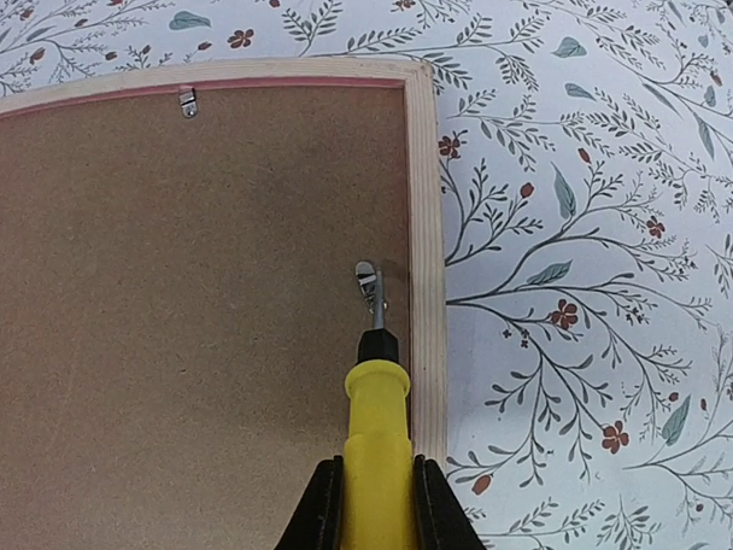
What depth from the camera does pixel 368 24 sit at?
220mm

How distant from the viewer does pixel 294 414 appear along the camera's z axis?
0.538 feet

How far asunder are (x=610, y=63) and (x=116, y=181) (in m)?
0.323

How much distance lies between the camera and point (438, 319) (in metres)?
0.170

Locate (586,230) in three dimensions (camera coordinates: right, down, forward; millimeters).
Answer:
(121, -24, 202)

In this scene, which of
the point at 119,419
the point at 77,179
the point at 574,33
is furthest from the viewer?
the point at 574,33

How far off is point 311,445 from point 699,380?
9.07 inches

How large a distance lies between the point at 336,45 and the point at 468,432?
22.2 cm

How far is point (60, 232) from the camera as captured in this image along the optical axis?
0.172 meters

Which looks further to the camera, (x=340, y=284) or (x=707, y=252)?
(x=707, y=252)

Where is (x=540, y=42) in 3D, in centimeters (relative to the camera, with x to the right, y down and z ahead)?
(11.6, -15.5, 22.7)

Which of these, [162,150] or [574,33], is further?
[574,33]

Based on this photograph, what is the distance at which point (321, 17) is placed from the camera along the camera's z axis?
0.721 ft

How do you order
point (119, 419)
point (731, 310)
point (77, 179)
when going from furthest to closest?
1. point (731, 310)
2. point (77, 179)
3. point (119, 419)

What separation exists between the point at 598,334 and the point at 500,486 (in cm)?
9.3

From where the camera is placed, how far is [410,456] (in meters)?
0.089

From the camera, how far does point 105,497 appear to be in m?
0.149

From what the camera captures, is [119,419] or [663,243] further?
[663,243]

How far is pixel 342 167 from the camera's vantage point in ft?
0.611

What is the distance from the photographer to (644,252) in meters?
0.203

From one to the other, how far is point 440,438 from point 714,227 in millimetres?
237

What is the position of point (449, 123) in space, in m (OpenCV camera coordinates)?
(0.045, -0.082, 0.209)

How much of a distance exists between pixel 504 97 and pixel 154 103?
197 mm
